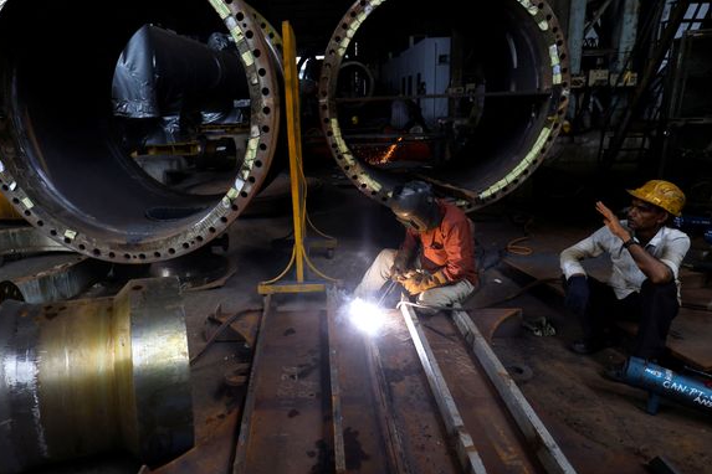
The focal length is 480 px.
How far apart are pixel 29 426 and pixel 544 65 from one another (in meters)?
4.49

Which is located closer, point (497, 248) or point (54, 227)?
point (54, 227)

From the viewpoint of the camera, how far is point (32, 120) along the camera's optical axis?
3.66 metres

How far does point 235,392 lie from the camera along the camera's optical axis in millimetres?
2670

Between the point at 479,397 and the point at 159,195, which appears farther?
the point at 159,195

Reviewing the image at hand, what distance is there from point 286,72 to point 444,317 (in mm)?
2007

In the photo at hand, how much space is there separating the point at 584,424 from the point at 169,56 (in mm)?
5870

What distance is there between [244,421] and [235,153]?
6.93 meters

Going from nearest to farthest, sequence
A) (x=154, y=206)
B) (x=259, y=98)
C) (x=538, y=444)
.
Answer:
1. (x=538, y=444)
2. (x=259, y=98)
3. (x=154, y=206)

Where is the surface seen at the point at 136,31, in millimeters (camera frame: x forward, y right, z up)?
(5168, -2521, 2352)

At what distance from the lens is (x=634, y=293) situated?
3174 mm

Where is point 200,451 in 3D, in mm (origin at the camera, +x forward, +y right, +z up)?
(2052, -691, -947)

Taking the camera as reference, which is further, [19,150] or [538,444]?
[19,150]

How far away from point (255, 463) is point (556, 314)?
8.78ft

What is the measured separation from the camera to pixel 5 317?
196 cm

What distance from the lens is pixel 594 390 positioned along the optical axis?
292 centimetres

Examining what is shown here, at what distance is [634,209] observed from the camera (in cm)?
300

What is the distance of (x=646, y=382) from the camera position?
259 centimetres

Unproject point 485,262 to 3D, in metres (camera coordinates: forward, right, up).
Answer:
(4.67, 1.20, -0.24)

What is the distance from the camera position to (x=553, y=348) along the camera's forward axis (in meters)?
3.37

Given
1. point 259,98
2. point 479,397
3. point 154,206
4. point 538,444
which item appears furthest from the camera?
point 154,206

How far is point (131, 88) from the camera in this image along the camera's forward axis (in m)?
5.70

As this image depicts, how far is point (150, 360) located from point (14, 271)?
394 centimetres
